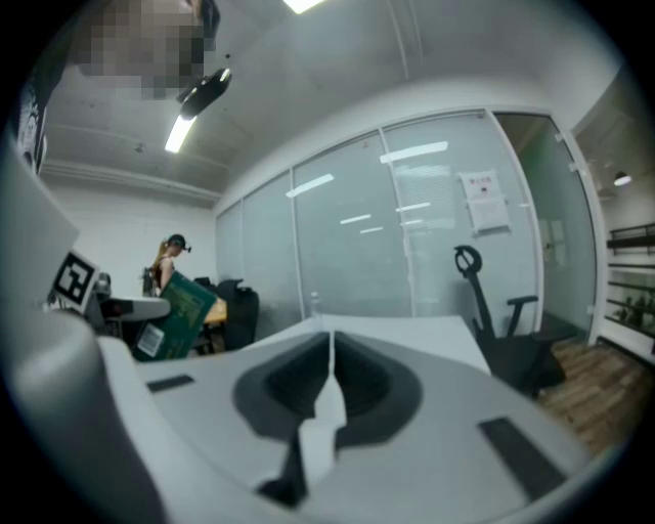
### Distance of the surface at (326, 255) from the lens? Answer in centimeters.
145.3 centimeters

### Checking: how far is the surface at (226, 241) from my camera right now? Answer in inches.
95.6 inches

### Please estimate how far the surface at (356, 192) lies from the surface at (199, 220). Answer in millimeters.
3158 millimeters

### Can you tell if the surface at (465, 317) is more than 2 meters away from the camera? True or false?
False

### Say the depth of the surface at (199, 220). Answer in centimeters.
250.0 centimeters

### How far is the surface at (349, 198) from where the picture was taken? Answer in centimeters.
134.6 centimeters

